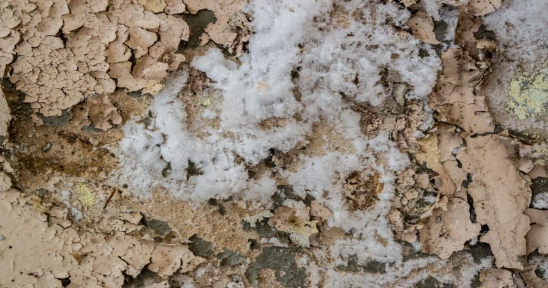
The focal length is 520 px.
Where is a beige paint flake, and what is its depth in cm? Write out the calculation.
Pixel: (499, 195)
Edges: (484, 136), (515, 267)
Size in the image = sqrt((515 - 484)**2 + (267 - 136)**2) = 135 px
True size ~ 9.8 cm
Depth = focal length * true size / size in the image = 520 * 9.8 / 135 = 37.7 cm
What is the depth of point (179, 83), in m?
0.372
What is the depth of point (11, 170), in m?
0.359
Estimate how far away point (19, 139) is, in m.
0.361
